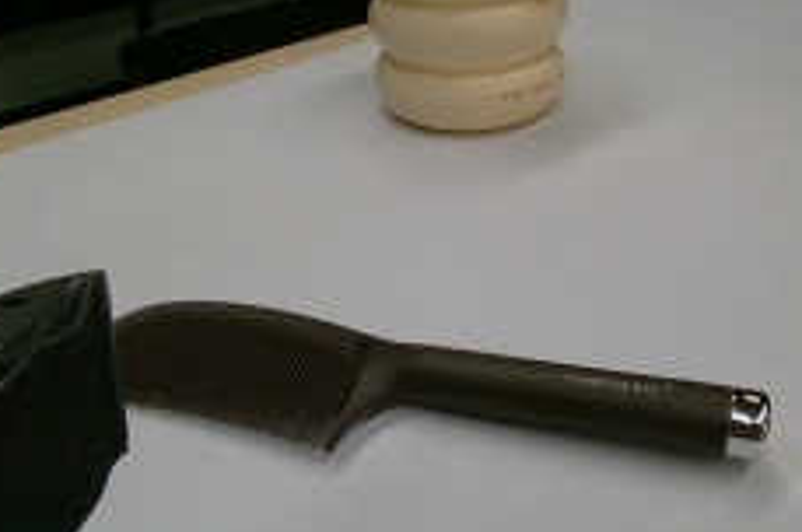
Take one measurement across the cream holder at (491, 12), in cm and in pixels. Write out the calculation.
True size ≈ 9.7 cm
Opposite edges: (369, 12), (565, 12)
Apparent size = 565 - 369 = 196 px
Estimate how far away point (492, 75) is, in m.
0.373
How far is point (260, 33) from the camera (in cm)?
124.0
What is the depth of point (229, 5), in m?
1.388
